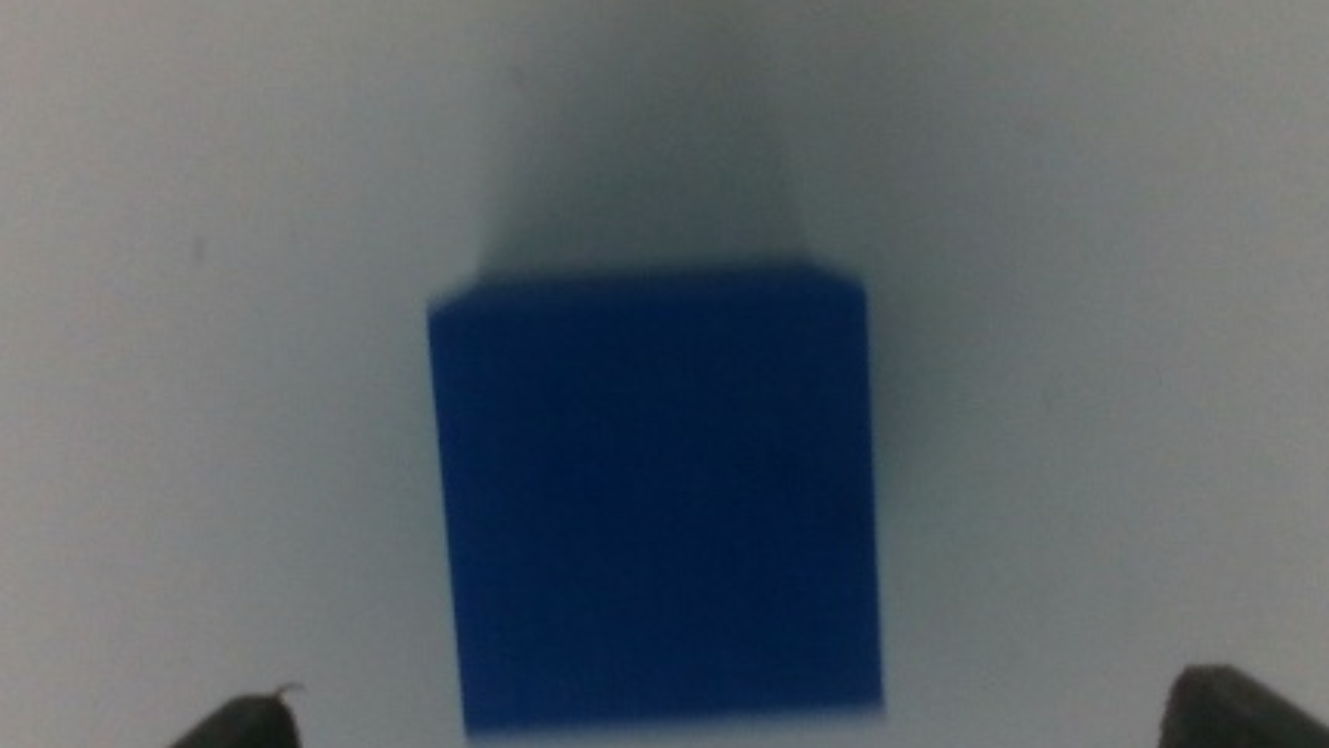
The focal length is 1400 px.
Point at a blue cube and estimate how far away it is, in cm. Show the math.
Position in the image: (659, 502)
Edges: (443, 508), (875, 483)
Apparent size = √((875 - 443)² + (508 - 483)²) = 433 px
Actual size ≈ 5.2 cm
Distance = focal length × actual size / apparent size = 1400 × 5.2 / 433 = 16.8 cm
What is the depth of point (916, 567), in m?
0.218
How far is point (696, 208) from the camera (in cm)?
20.7
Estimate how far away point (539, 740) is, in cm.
22.0
